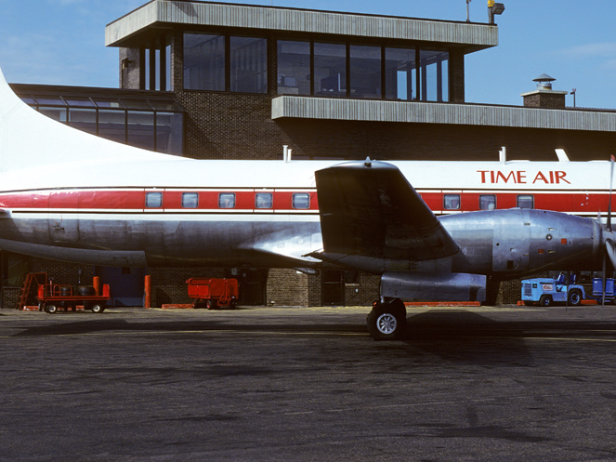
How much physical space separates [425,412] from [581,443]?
2.61m

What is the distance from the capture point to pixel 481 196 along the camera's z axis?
22704 millimetres

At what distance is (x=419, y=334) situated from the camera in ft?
76.1

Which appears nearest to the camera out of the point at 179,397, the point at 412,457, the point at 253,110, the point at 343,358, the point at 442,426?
the point at 412,457

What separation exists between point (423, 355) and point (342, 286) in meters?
23.6

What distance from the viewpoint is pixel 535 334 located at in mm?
23601

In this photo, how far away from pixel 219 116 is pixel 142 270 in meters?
8.54

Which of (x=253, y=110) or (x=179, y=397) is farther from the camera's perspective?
(x=253, y=110)

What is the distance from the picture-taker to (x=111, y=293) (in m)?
40.8

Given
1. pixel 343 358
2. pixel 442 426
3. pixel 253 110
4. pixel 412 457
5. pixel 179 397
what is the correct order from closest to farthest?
pixel 412 457
pixel 442 426
pixel 179 397
pixel 343 358
pixel 253 110

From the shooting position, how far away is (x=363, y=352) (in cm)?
1875

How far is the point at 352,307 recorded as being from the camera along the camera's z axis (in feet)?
134

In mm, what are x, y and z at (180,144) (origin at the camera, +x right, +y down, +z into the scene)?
(-6217, -4234, 40599)

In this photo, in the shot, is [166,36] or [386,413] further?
[166,36]

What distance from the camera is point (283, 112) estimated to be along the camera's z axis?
135ft

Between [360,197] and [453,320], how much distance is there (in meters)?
12.2

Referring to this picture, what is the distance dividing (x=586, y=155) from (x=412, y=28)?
1244 cm

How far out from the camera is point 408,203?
17957 mm

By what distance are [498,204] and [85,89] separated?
79.1 ft

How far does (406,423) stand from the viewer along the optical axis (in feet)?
35.2

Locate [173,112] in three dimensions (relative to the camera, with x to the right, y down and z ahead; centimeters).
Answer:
(-663, -586, 4083)

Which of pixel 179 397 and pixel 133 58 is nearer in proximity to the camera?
pixel 179 397

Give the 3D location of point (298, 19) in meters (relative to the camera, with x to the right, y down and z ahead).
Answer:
(-0.48, -10.98, 42.57)
